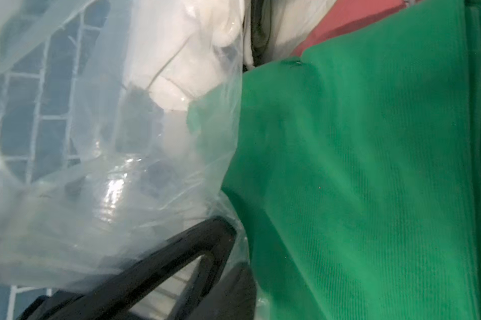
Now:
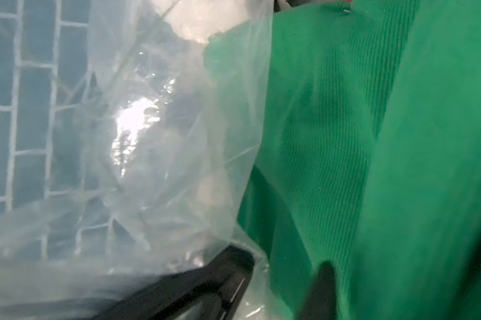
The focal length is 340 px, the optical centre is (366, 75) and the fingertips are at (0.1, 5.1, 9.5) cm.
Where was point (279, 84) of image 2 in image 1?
[248, 116]
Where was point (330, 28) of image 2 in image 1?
[288, 74]
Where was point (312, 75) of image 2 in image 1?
[274, 106]
